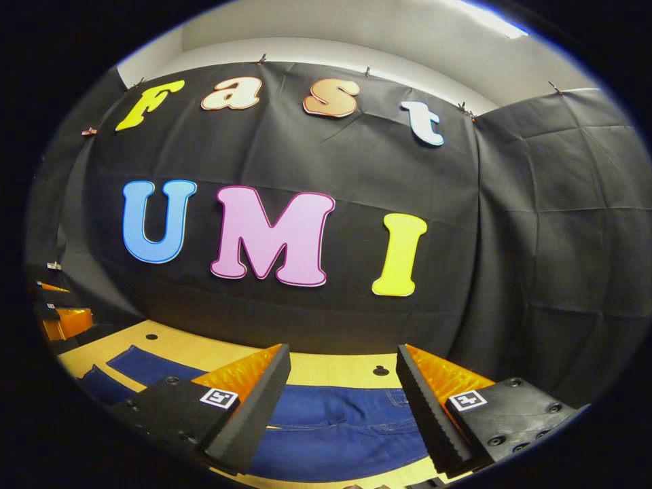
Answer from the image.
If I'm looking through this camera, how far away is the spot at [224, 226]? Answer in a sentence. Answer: From the lens, the spot at [224, 226] is about 0.556 m away.
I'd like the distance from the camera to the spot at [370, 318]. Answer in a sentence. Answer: The camera sees the spot at [370, 318] at a depth of 0.645 m.
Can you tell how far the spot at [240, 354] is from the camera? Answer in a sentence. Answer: The camera is separated from the spot at [240, 354] by 0.564 m.
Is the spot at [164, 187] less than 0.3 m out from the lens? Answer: no
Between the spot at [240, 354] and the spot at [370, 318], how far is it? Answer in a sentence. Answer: The segment joining the spot at [370, 318] and the spot at [240, 354] has a length of 0.439 m.
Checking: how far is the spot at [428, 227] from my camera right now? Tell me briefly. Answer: The spot at [428, 227] is at a depth of 0.645 m.
